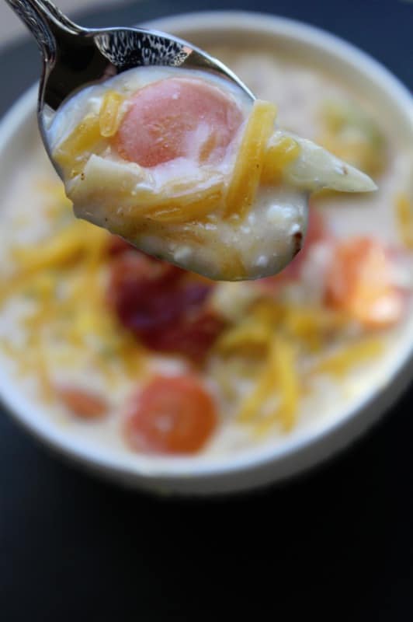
Which is of larger size, the shredded cheddar cheese near 250,158 or the food on spoon near 192,172?
1) the shredded cheddar cheese 2) the food on spoon
2
Please work out how wide the shredded cheddar cheese near 250,158 is.
0.005 meters
Teleop here, how wide is the food on spoon near 192,172 so I can set the jaws?
1) 0.034 meters 2) 0.021 meters
1
